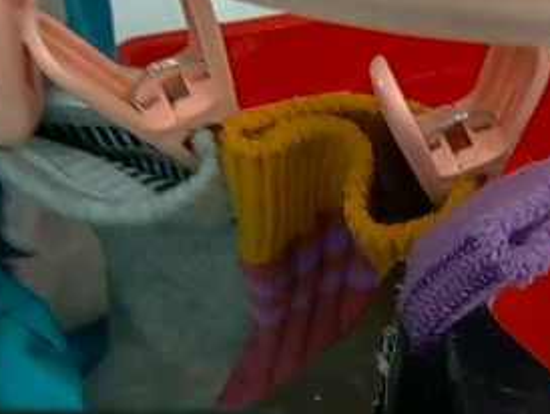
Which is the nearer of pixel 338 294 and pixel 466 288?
pixel 466 288

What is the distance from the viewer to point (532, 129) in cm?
55.6

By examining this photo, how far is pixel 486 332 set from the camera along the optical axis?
0.351ft

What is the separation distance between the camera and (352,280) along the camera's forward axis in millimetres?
166

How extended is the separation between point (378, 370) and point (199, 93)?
0.243 feet

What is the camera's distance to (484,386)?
8.8 centimetres

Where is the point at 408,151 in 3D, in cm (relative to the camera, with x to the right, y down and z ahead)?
(2.5, -1.1, 14.9)

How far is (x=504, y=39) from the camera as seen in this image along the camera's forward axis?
0.371 feet

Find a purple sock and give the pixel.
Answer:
(530, 228)

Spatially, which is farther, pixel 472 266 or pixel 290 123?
pixel 290 123

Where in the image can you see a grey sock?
(161, 246)

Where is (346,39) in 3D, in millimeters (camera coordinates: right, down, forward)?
(51, -119, 557)

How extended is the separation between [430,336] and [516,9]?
1.92 inches

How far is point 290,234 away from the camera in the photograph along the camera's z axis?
0.535 ft

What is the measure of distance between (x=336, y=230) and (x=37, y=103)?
2.49 inches

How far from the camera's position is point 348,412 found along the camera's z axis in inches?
3.25

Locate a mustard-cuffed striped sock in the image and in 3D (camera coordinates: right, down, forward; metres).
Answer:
[296, 197], at (0.005, -0.002, 0.158)

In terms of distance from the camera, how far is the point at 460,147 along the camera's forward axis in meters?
0.150

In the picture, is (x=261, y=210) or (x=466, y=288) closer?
(x=466, y=288)

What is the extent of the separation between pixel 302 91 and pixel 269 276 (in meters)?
0.430
